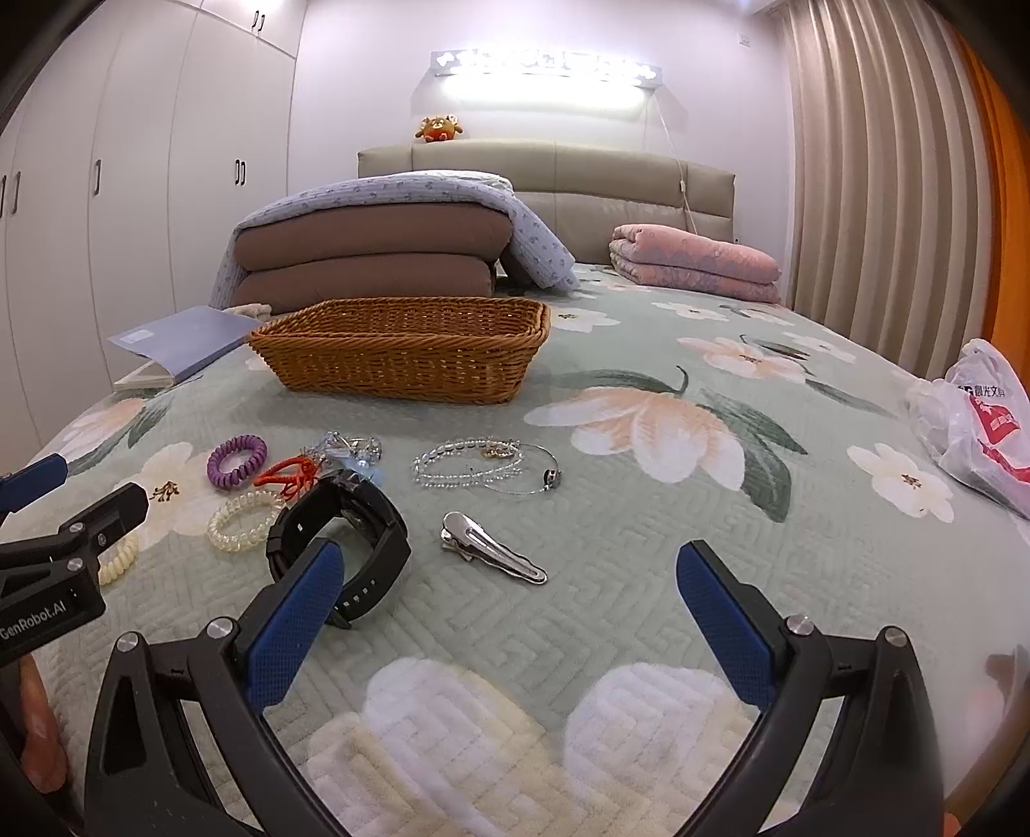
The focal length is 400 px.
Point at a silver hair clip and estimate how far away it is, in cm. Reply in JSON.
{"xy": [463, 536], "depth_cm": 18.2}
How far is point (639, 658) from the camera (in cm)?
13.3
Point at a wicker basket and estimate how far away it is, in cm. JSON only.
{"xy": [467, 349], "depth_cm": 29.1}
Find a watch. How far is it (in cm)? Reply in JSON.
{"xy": [348, 495], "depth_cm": 16.2}
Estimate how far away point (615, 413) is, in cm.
32.3
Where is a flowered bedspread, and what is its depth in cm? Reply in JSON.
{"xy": [484, 702], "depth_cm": 11.7}
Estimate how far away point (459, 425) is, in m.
0.301
